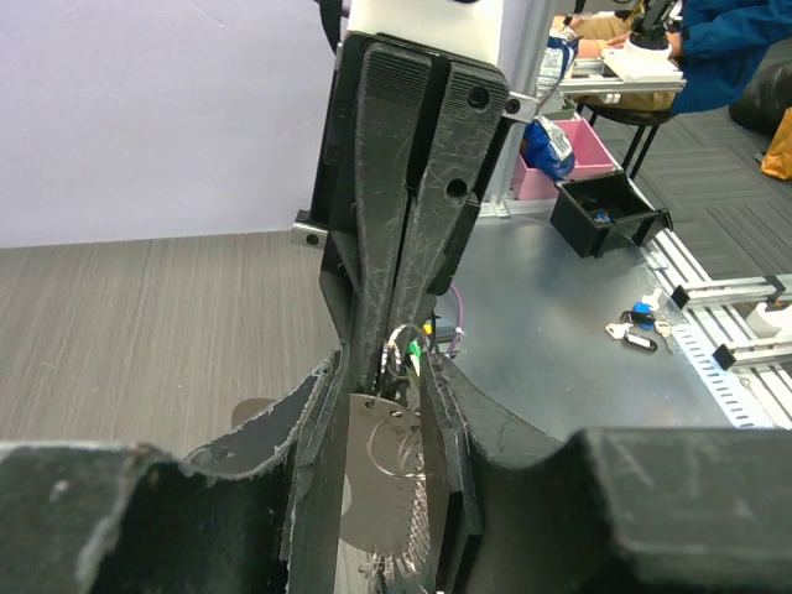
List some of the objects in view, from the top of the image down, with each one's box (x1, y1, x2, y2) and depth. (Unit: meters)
- blue plastic bag: [536, 30, 579, 108]; 0.786 m
- black bag: [729, 62, 792, 137]; 2.655 m
- black stool: [577, 104, 673, 179]; 1.405 m
- pink plastic bin: [512, 120, 616, 200]; 0.894 m
- black plastic bin: [551, 172, 673, 257]; 0.844 m

